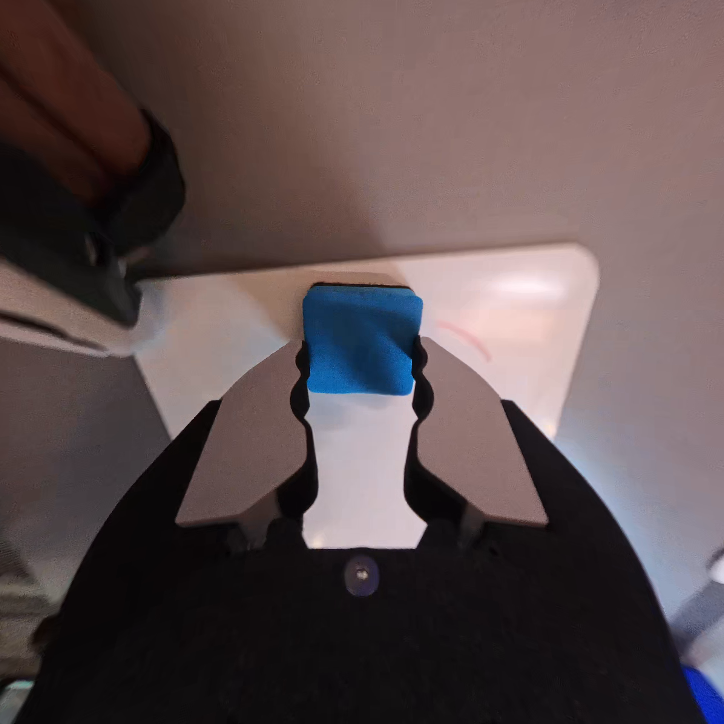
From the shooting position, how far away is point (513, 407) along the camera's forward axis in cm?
9.0

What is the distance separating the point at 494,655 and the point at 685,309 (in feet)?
0.617

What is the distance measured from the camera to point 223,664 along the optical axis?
0.041 metres

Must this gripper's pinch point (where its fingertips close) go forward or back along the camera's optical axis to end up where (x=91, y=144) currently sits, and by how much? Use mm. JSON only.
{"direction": "back", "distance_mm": 72}

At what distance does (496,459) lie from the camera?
74 mm

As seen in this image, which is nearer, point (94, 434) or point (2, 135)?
point (2, 135)

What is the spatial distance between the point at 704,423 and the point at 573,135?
0.183m

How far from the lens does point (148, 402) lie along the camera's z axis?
0.576ft

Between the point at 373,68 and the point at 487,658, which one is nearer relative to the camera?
the point at 487,658

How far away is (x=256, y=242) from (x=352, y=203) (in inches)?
1.81

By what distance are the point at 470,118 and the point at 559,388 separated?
13.8 cm

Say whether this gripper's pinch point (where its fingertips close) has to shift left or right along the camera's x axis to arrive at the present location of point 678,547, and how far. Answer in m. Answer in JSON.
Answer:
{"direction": "right", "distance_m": 0.243}

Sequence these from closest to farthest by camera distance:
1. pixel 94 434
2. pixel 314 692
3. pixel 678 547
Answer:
pixel 314 692
pixel 94 434
pixel 678 547

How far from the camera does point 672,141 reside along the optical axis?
0.387 feet

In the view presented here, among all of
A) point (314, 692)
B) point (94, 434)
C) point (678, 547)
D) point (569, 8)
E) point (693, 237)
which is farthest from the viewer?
point (678, 547)

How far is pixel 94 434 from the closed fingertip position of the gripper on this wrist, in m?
0.177

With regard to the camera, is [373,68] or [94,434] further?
[94,434]

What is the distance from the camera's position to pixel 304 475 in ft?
0.233

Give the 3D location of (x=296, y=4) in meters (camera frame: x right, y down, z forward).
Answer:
(-0.022, -0.121, 0.102)

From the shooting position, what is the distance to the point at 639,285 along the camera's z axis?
5.64 inches

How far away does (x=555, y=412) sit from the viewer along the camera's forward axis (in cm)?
17.6

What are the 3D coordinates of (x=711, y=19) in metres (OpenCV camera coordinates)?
(0.118, -0.116, 0.102)

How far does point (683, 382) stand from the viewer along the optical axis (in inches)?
6.57

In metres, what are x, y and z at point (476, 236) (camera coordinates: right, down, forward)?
(0.051, -0.055, 0.134)

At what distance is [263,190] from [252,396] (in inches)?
3.51

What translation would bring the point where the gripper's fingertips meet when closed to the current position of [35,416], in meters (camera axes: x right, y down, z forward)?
(-0.194, 0.041, 0.036)

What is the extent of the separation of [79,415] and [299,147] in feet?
0.636
